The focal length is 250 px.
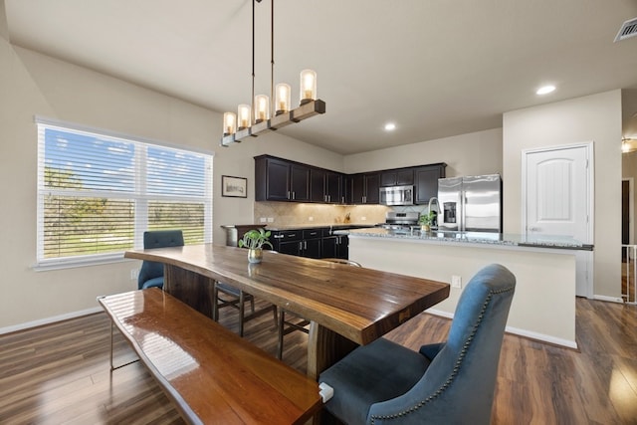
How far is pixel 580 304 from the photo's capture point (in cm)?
333

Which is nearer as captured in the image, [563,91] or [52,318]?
[52,318]

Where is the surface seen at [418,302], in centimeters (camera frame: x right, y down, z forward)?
(44, 40, 111)

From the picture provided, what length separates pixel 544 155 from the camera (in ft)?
12.3

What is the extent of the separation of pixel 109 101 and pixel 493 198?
5.65m

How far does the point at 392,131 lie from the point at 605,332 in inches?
159

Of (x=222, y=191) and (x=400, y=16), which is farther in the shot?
(x=222, y=191)

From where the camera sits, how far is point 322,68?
2.82 meters

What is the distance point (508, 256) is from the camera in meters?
2.51

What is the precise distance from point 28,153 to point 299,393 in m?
3.53

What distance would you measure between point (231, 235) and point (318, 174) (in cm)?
252

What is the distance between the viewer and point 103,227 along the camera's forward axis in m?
3.00

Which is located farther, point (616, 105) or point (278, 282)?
point (616, 105)

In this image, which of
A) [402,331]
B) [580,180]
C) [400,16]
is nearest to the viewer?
[400,16]

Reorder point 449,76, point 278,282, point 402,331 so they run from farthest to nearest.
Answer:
point 449,76 → point 402,331 → point 278,282

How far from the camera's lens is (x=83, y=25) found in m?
2.19

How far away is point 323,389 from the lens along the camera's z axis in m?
1.01

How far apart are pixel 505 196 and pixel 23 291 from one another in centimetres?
633

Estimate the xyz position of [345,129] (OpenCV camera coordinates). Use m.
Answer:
(0.54, -1.63, 4.91)

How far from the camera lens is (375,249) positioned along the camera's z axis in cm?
335

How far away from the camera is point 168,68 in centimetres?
282

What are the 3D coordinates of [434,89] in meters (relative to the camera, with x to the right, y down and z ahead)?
(1.53, -1.62, 3.28)

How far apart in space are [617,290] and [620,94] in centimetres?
261
